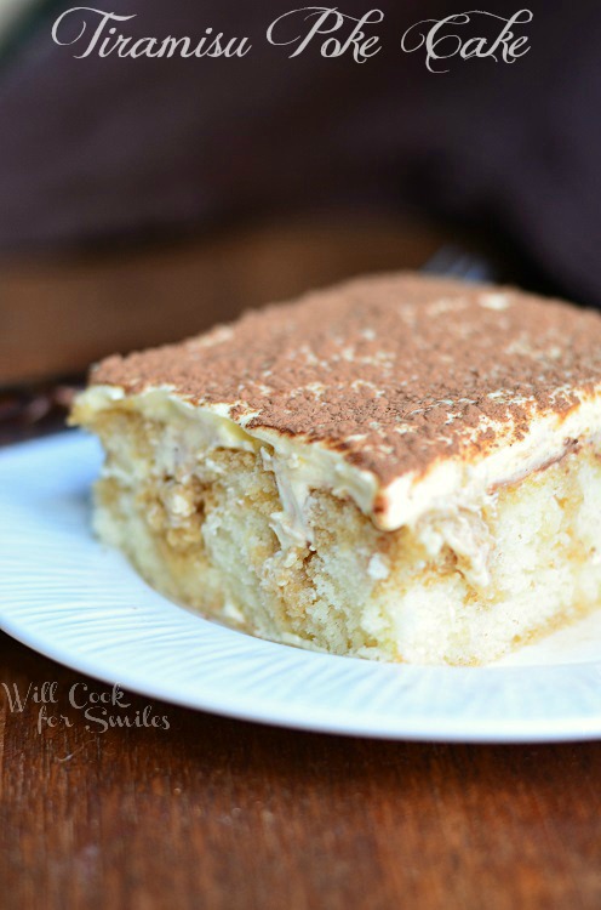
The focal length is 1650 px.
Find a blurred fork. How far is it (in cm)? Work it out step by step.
Location: (461, 265)
Edge pixels: (428, 260), (497, 272)
Size in pixels = √((497 − 428)² + (272 − 260)²) = 70 px
Actual size ≈ 2.3 cm
Distance from the camera = focal length × actual size ÷ size in pixels = 1650 × 2.3 ÷ 70 = 54.2 cm
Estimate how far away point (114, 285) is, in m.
0.59
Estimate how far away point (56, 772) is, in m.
0.34
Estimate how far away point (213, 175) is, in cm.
61.1
